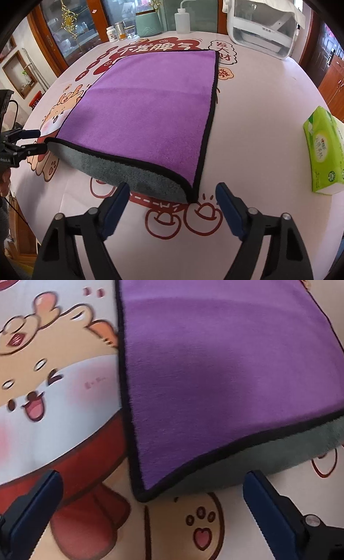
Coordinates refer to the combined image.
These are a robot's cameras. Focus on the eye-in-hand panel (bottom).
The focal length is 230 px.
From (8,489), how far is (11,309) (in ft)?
0.585

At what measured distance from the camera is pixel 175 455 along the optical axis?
15.2cm

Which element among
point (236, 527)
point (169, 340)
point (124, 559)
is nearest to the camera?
point (124, 559)

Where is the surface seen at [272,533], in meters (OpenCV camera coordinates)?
(0.045, 0.050, 0.084)

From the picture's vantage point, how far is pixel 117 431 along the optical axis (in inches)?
6.04

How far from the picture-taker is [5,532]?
0.057 meters

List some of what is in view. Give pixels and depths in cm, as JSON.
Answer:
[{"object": "towel", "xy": [226, 351], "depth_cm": 18.7}]

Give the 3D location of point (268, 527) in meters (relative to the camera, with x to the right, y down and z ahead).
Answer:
(0.045, 0.049, 0.089)

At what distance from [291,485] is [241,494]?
0.166 feet

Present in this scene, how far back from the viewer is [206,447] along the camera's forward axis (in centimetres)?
15.8

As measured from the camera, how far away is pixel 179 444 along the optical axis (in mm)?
155

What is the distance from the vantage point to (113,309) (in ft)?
0.609

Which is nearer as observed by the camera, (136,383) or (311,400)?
(136,383)

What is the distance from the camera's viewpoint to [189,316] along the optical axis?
0.629ft

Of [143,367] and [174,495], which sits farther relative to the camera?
[143,367]

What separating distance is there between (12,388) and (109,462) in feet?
0.327

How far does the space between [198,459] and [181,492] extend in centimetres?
2.5

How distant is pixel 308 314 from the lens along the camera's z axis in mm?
240
